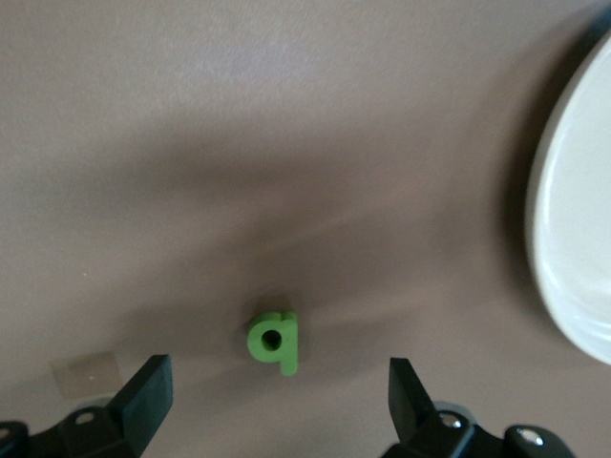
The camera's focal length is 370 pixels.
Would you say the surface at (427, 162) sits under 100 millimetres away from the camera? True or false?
False
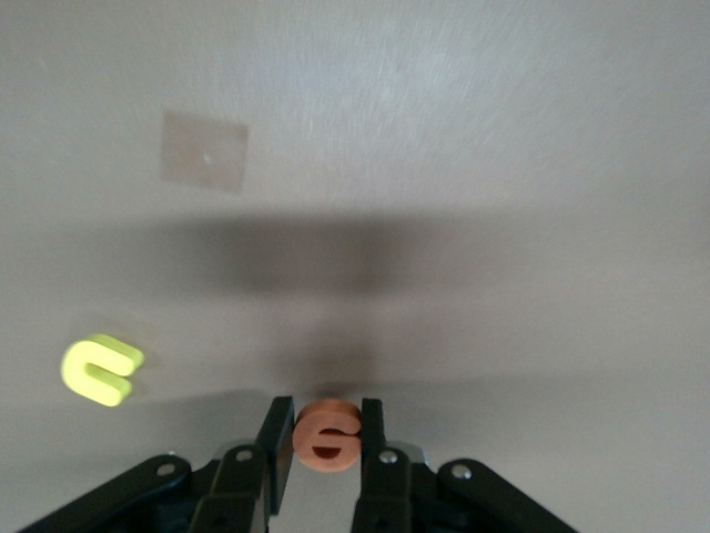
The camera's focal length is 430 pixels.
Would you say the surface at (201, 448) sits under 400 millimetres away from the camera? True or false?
True
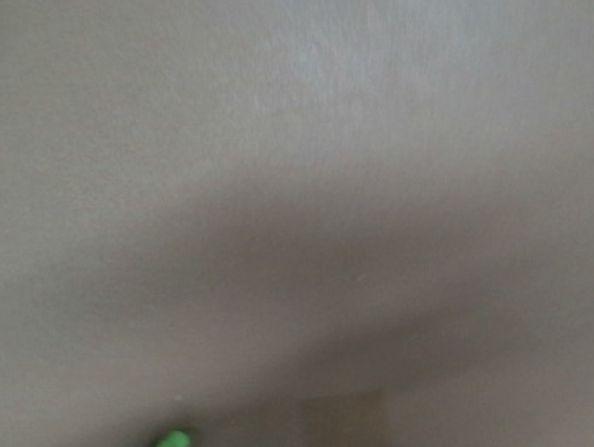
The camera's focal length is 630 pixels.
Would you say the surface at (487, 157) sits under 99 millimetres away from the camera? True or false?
False
